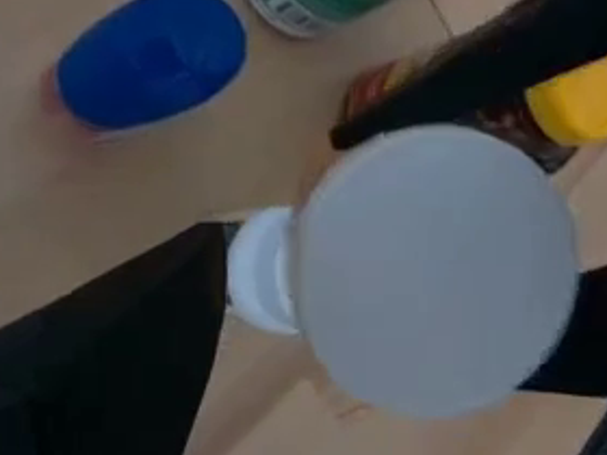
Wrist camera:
**Question:** how wide would u say the blue cap is
I need it in inches. Tell me briefly.
**Answer:** Close to 1.5 inches.

**Question:** Check the length of the blue cap. I need it in inches. Tell me briefly.
**Answer:** That's around 2.4 inches.

**Question:** Guess how far the blue cap is from the lens. I need it in inches. Tell me briefly.
**Answer:** It's about 8.7 inches away.

